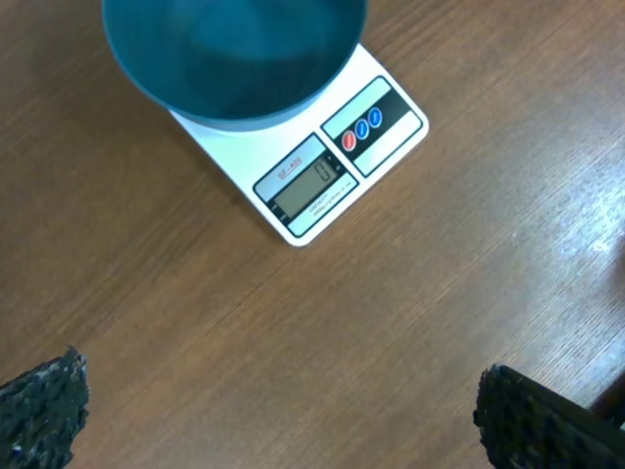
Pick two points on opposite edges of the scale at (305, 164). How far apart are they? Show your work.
Physical span ~ 15.1 cm
Opposite edges: (235, 183), (372, 59)
Span in pixels = sqrt((372 - 235)**2 + (183 - 59)**2) = 185 px
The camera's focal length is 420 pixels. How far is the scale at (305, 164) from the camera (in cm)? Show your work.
Depth = focal length * physical span / span in pixels = 420 * 15.1 / 185 = 34.3 cm
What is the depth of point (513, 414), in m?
0.09
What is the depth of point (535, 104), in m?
0.36
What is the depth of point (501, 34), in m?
0.37
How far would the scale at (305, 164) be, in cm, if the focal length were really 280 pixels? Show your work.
Depth = focal length * physical span / span in pixels = 280 * 15.1 / 185 = 22.9 cm
